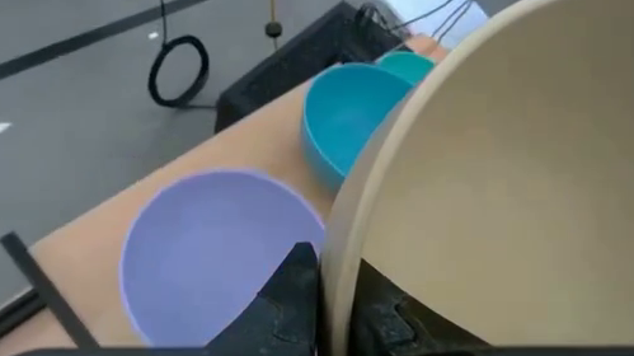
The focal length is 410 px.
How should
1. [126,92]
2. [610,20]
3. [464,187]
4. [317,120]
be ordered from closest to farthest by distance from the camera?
[610,20] < [464,187] < [317,120] < [126,92]

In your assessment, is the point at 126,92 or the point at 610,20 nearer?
the point at 610,20

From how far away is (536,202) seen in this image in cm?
14.4

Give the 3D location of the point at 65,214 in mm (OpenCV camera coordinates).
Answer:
(-815, 117, 1267)

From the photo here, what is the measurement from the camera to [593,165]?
0.142 metres

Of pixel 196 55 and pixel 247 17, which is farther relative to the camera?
pixel 247 17

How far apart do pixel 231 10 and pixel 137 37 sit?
1.569ft

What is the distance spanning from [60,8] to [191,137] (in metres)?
0.828

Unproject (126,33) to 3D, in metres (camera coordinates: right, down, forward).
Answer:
(-0.812, -0.614, 1.702)

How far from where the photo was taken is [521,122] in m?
0.131

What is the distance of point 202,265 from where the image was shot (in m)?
0.311

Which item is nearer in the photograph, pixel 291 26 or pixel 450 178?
pixel 450 178

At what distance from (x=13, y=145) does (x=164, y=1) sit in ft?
3.090

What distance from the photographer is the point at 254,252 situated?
0.327 m

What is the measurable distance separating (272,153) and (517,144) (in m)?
0.304

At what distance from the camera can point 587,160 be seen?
0.465 ft

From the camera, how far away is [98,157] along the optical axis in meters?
1.396

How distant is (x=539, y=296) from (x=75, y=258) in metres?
0.314

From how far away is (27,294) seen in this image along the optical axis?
0.395m

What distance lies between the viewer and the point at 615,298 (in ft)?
0.482

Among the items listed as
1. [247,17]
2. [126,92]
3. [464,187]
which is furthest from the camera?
[247,17]

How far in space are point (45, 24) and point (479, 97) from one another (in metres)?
1.963

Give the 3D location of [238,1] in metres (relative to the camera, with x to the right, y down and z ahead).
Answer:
(-0.388, -0.861, 2.006)
